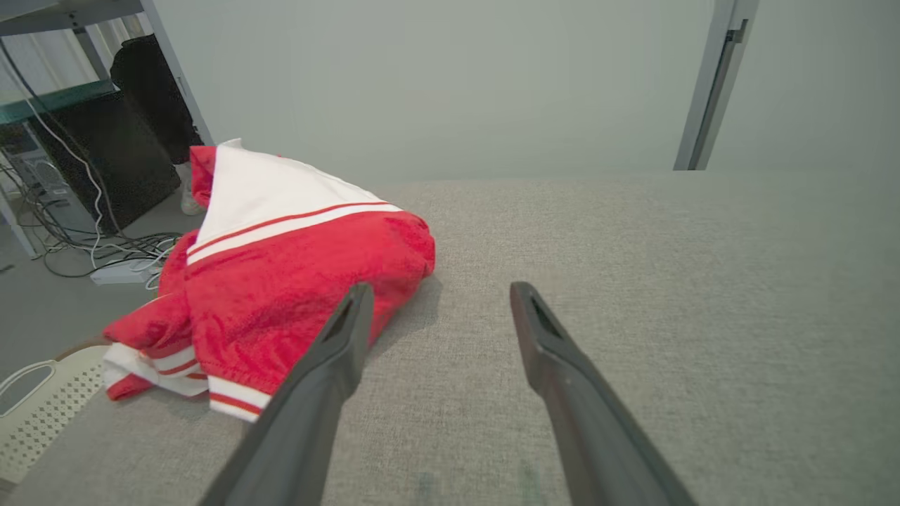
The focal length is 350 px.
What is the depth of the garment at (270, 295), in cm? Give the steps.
Real size ≈ 16.3 cm
Opposite edges: (217, 410), (328, 174)
Apparent size = sqrt((328 - 217)^2 + (410 - 174)^2) = 261 px
Depth = focal length * real size / apparent size = 350 * 16.3 / 261 = 21.9 cm
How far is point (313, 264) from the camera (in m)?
0.19
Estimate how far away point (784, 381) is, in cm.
16.8
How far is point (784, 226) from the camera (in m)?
0.27
